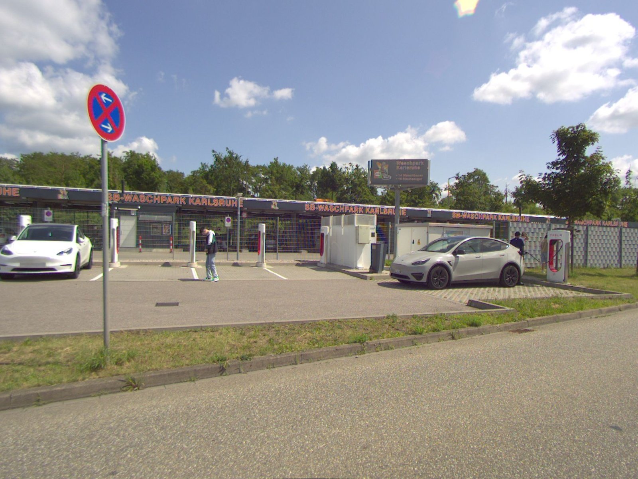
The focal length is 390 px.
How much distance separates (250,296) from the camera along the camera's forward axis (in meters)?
9.53

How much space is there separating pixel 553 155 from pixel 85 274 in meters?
17.1

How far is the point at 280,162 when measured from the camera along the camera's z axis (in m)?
79.9

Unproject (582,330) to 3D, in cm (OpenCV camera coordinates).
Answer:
(461, 153, 690)

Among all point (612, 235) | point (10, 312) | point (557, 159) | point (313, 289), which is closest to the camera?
point (10, 312)

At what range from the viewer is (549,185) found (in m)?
14.9

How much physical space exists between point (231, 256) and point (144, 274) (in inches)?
369

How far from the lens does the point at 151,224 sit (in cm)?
2810

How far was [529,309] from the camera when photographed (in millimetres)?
8039

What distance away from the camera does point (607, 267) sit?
1864 centimetres

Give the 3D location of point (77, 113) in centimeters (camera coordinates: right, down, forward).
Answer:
(-246, -123, 399)

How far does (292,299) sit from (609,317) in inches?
264

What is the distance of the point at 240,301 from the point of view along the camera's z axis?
28.9 ft

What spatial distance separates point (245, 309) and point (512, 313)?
17.4 feet

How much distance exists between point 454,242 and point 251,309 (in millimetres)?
7341

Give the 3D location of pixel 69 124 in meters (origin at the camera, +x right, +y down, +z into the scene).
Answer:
(-2.58, -1.15, 4.05)

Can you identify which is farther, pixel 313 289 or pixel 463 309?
pixel 313 289

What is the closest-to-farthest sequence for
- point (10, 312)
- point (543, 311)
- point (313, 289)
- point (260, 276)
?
point (10, 312) → point (543, 311) → point (313, 289) → point (260, 276)

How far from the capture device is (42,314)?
6.92 meters

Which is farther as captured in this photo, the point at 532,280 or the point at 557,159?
the point at 557,159

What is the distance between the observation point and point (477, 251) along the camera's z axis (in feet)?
41.4

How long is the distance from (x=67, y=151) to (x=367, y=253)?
79682 millimetres

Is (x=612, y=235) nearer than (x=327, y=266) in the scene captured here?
No
